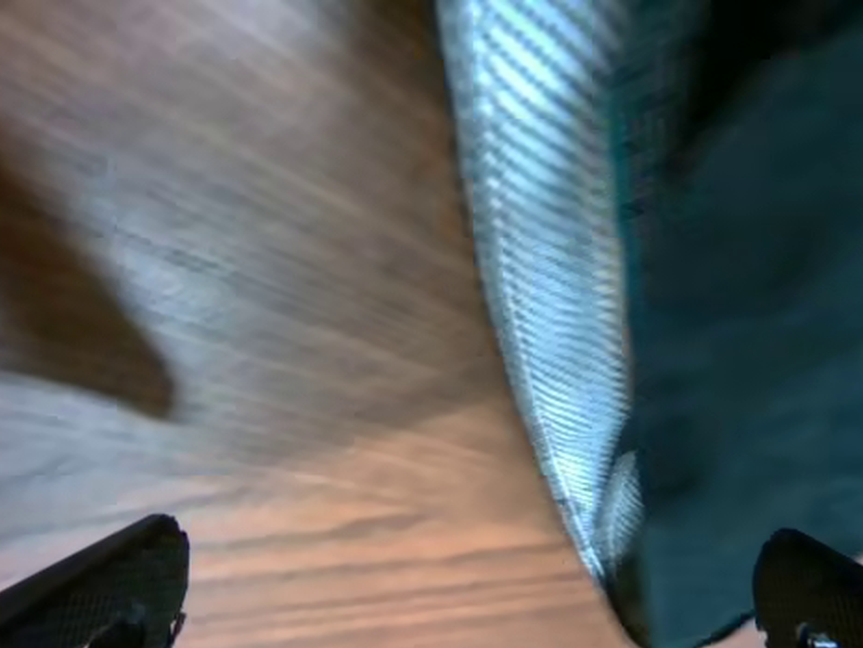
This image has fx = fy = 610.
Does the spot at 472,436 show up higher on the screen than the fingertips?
yes
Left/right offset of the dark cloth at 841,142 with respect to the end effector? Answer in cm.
right: 7.3
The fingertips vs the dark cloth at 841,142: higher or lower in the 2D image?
lower
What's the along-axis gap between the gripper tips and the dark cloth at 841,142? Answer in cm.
5.2
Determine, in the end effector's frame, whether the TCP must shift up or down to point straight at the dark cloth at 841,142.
up
